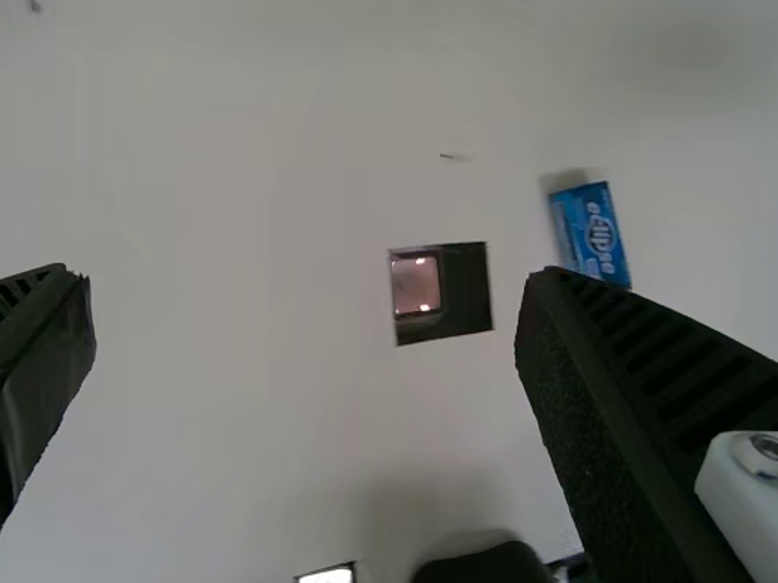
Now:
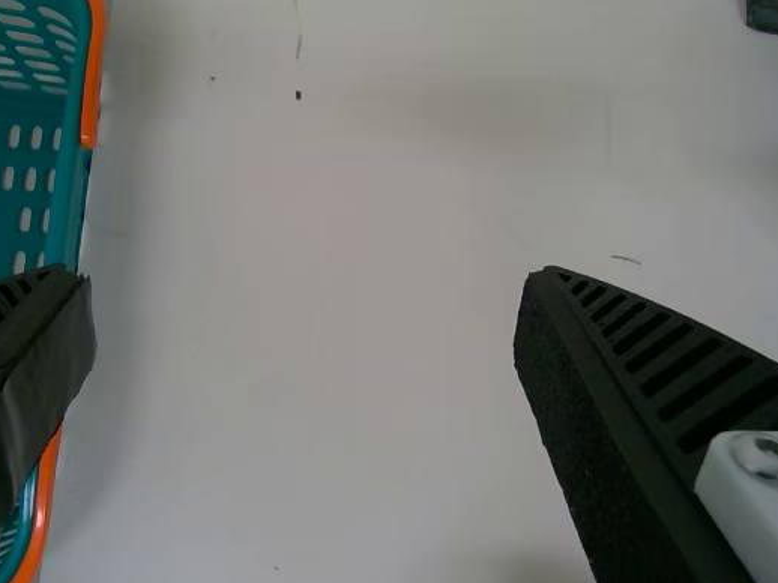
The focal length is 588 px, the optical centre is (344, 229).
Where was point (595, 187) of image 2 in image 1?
[411, 83]
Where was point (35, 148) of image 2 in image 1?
out of view
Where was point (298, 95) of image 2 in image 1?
[32, 5]
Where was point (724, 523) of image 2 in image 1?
on the gripper
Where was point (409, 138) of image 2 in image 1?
[186, 50]
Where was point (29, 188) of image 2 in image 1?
out of view
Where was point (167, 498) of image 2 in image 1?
out of view
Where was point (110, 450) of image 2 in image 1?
out of view
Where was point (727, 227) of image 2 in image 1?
[552, 112]
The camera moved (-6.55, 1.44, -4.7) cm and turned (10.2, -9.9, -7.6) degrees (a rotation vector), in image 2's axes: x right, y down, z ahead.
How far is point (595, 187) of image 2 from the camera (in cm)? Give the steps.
Match in image 1: (411, 83)
Lens distortion: small
Corrected for the turn = (411, 83) rotated by (-10.2, 9.9, 7.6) degrees = (526, 204)
Disparity in x = 526 − 595 = -69 px
Pixels from centre = 526 − 344 = 182 px
Depth = (focal length × move right − pixels from centre × move ahead) / disparity = (588 × (-6.55) − 182 × (-4.7)) / (-69) = (-3851.4 − (-855.4)) / (-69) = -2996 / (-69) = 43.4 cm
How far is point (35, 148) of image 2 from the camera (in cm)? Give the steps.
Match in image 1: out of view, so can't triangulate
Estimated depth ≈ 41.3 cm
